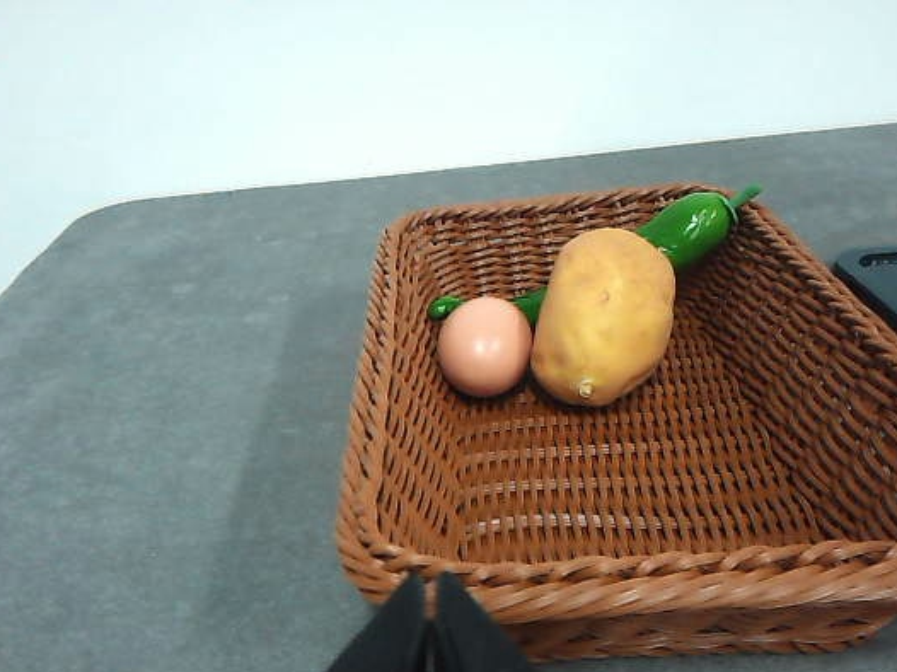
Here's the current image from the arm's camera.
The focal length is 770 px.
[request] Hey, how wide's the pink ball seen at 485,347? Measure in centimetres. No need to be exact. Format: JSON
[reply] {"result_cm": 4}
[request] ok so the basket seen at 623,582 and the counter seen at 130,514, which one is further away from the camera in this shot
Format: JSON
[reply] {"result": "counter"}
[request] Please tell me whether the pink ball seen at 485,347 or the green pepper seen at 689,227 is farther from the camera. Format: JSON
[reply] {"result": "green pepper"}
